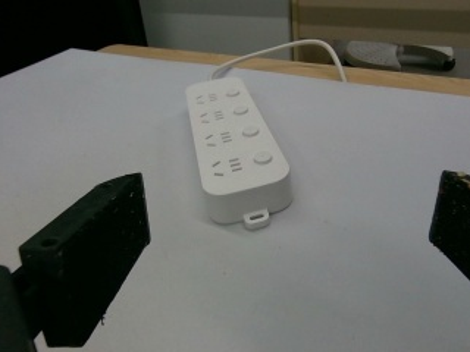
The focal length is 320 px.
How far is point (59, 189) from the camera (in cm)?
29.5
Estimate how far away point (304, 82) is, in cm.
42.8
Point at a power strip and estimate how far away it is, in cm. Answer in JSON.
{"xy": [243, 162], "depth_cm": 25.3}
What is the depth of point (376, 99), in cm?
37.6
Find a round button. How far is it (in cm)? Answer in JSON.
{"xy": [263, 157], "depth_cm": 25.2}
